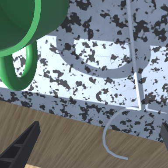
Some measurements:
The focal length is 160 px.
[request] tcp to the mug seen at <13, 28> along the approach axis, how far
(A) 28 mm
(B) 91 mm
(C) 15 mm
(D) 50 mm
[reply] D
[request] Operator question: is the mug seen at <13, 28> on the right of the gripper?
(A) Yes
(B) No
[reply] B
